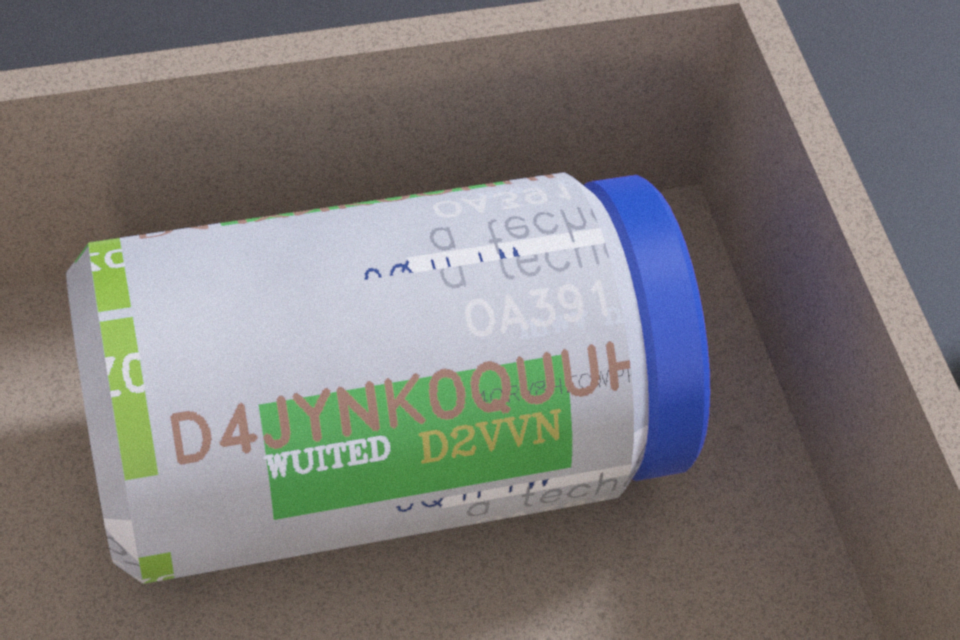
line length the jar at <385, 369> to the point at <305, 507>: 4 centimeters
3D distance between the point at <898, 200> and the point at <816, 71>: 5 centimeters
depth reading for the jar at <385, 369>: 42 centimeters
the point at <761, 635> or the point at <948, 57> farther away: the point at <948, 57>
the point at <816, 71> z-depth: 59 centimeters
